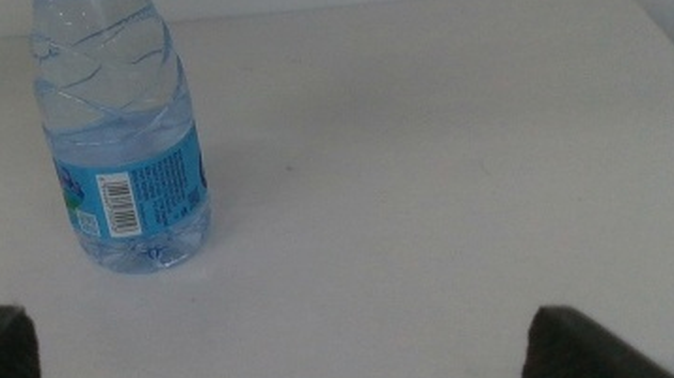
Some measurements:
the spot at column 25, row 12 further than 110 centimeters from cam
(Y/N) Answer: N.
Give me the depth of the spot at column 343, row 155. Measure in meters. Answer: 0.464 meters.
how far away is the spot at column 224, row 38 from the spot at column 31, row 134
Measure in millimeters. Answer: 165 millimeters.
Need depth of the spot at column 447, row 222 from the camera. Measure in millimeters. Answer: 409 millimeters.
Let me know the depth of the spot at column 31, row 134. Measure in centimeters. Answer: 50.6 centimeters.
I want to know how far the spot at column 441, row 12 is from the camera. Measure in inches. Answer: 24.4 inches.
